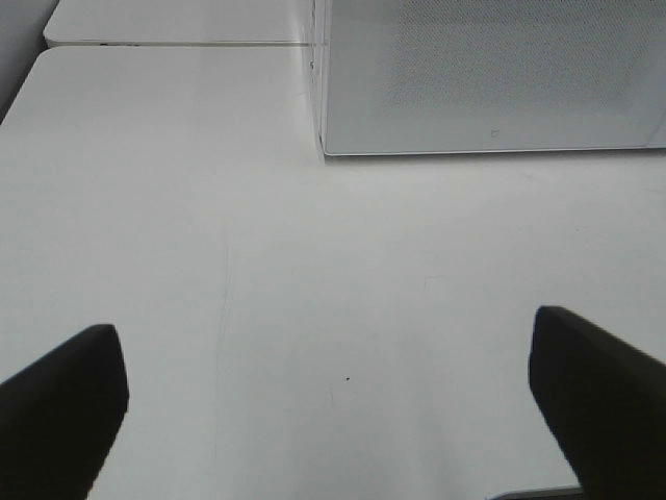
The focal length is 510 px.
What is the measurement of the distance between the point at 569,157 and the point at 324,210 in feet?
0.931

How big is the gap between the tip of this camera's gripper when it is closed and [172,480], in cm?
27.2

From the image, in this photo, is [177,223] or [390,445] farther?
[177,223]

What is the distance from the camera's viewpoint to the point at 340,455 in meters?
0.350

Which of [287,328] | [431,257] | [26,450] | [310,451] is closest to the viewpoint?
[26,450]

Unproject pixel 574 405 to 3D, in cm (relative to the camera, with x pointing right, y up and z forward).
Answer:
(4.9, -3.6, 10.4)

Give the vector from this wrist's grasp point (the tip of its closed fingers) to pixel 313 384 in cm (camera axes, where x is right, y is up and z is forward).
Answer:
(-1.3, -8.5, 26.2)

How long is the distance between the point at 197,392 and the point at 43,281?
0.561ft

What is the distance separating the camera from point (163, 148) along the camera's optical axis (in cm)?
55.2

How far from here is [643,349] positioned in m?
0.414

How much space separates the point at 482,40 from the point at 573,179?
0.190 metres

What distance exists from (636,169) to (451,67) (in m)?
0.251

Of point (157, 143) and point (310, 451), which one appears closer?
point (310, 451)

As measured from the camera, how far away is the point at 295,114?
60.2 centimetres

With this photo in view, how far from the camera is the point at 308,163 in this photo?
546mm

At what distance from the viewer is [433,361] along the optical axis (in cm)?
39.9

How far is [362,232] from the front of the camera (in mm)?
484

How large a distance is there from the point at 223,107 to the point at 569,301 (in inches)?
16.54

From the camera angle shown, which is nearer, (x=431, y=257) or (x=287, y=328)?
(x=287, y=328)

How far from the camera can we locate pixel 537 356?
119 mm

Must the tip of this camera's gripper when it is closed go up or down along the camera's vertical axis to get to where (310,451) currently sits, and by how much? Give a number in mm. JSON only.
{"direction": "down", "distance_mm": 120}

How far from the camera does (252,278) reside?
17.47 inches

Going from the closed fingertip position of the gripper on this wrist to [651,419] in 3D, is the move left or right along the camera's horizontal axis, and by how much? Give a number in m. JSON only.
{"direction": "right", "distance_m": 0.050}

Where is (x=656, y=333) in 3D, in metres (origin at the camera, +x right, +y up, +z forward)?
(0.266, -0.087, 0.423)

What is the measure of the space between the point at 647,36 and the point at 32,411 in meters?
0.544

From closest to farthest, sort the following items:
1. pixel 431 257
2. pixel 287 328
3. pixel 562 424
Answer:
pixel 562 424 → pixel 287 328 → pixel 431 257

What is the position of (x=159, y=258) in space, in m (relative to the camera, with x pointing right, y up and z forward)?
(-0.151, -0.028, 0.453)
